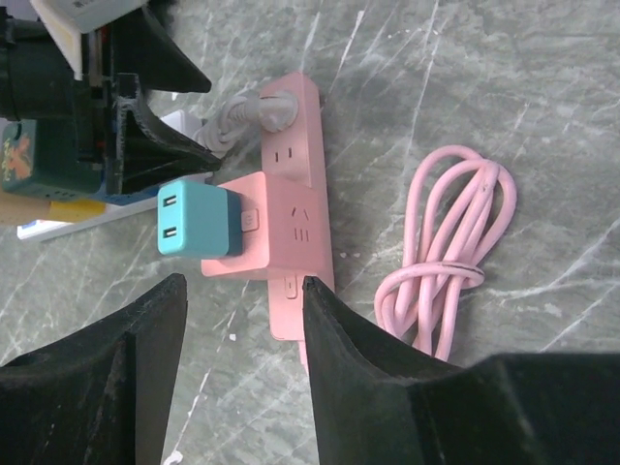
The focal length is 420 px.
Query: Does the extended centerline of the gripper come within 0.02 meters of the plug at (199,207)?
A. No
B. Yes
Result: A
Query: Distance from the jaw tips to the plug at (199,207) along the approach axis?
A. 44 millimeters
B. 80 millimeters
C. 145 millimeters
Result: B
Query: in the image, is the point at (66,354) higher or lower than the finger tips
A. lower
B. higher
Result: A
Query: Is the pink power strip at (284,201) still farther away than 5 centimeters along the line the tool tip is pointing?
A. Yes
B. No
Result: A
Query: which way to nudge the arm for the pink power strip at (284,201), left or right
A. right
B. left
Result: A
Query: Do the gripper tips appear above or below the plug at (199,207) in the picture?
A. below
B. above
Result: A
